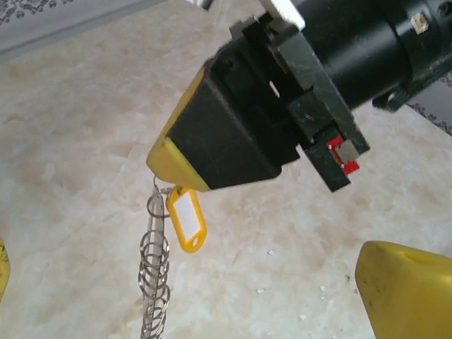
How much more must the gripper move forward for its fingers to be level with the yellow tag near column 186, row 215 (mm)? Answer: The yellow tag near column 186, row 215 is 96 mm ahead.
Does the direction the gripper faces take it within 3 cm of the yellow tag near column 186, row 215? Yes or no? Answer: no
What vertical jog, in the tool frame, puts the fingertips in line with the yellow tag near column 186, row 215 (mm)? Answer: Shift 66 mm down.
